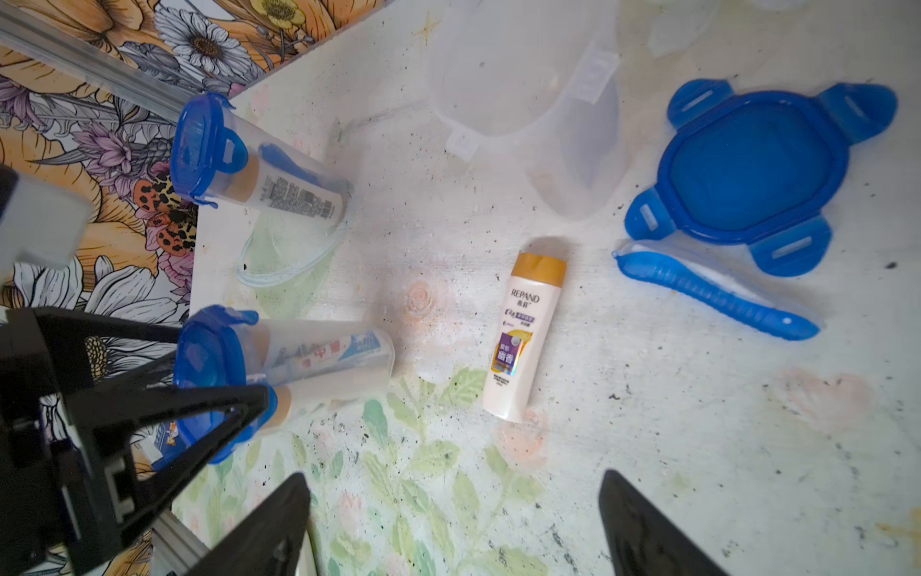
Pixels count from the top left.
how far left right up down to get on the loose blue lid seen at [753, 170]
Answer in cm. Round it.
In the plane normal to the approach direction, the tool must move to align with the loose blue lid seen at [753, 170] by 18cm to the right and 7cm up.
Do you need to move left to be aligned with the orange-capped white bottle seen at [525, 339]?
no
Sideways, where's the blue toothbrush seen at [712, 294] compared to the fingertips in cm? Round it.
The lateral offset of the blue toothbrush seen at [712, 294] from the gripper fingertips is 16cm to the right.
Forward gap along the tool axis between gripper tips and the orange-capped white bottle seen at [525, 339] in cm? Round it.
Along the tool axis, the orange-capped white bottle seen at [525, 339] sits beyond the tool tip by 14cm.
Given the gripper's current pointing direction, how far ahead of the fingertips is the loose blue lid seen at [753, 170] in cm? Round it.
The forward distance from the fingertips along the approach axis to the loose blue lid seen at [753, 170] is 15cm.
how far ahead along the gripper direction is the blue toothbrush seen at [712, 294]
Answer in cm. Round it.
The forward distance from the fingertips along the approach axis to the blue toothbrush seen at [712, 294] is 12cm.
